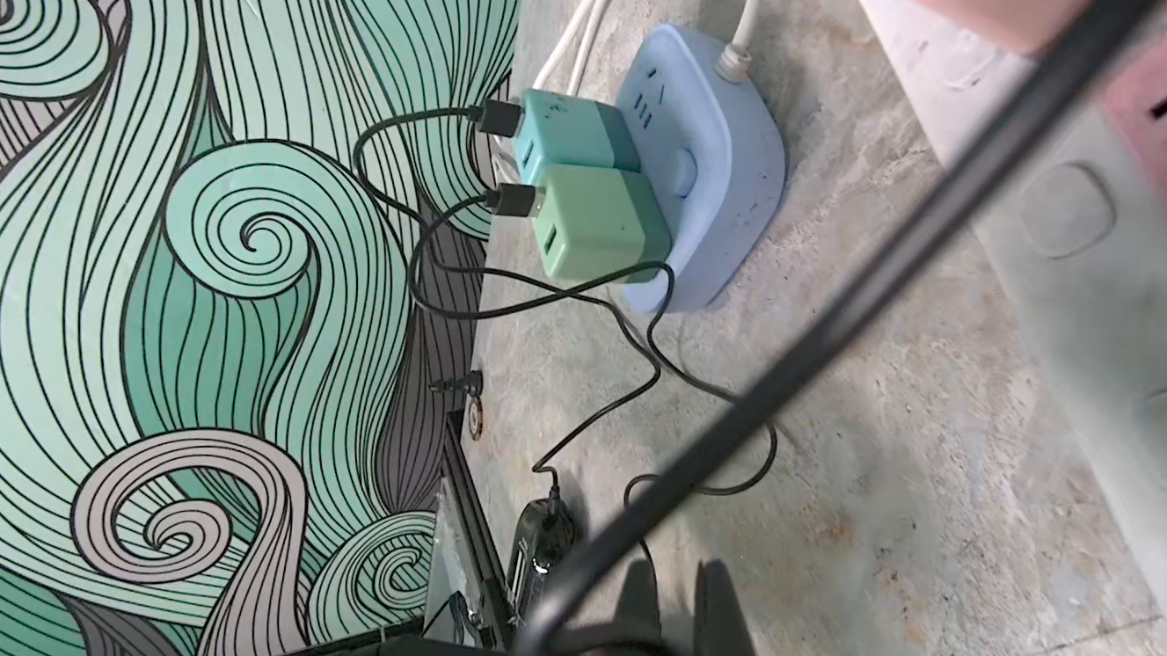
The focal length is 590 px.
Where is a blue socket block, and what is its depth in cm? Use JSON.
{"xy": [574, 129], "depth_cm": 24.6}
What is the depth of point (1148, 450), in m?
0.103
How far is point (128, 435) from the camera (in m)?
0.523
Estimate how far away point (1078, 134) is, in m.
0.114
